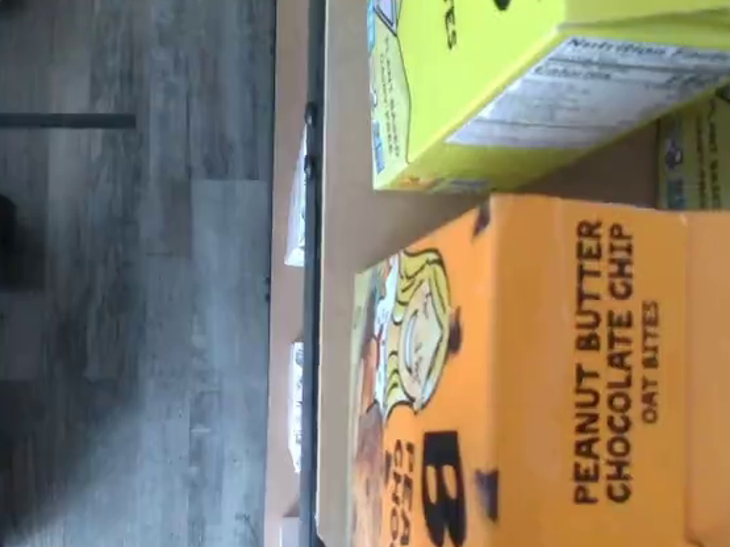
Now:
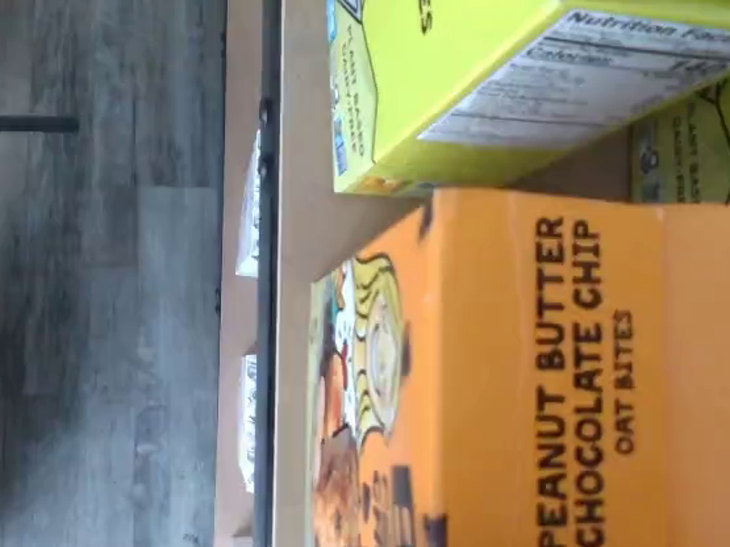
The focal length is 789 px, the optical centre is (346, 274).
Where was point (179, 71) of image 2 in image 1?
[231, 67]
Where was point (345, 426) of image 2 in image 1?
[374, 403]
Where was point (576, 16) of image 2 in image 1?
[574, 41]
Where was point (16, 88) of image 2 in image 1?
[76, 86]
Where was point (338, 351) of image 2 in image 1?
[375, 335]
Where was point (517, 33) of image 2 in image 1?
[525, 55]
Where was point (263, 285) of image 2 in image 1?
[309, 276]
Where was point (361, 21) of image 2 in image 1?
[396, 34]
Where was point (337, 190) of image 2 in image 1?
[376, 186]
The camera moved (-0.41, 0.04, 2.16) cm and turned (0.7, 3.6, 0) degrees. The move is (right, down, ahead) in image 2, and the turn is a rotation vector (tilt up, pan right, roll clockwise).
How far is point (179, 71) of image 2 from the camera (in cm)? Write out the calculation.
In image 1: (231, 67)
Lens distortion: small
Corrected for the turn = (231, 67) rotated by (-0.7, -3.6, 0) degrees = (180, 75)
Shift in y = 75 - 71 = 4 px, too small to triangulate
Depth ≈ 99.5 cm
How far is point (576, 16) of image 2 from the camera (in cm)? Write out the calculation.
In image 1: (574, 41)
Lens distortion: small
Corrected for the turn = (574, 41) rotated by (-0.7, -3.6, 0) degrees = (520, 55)
Shift in x = 520 - 576 = -56 px
Pixels from centre = 520 - 346 = 174 px
Depth = (focal length · move right - pixels from centre · move ahead) / shift = (789 · (-0.41) - 174 · 2.16) / (-56) = (-323.49 - 375.84) / (-56) = -699.33 / (-56) = 12.5 cm
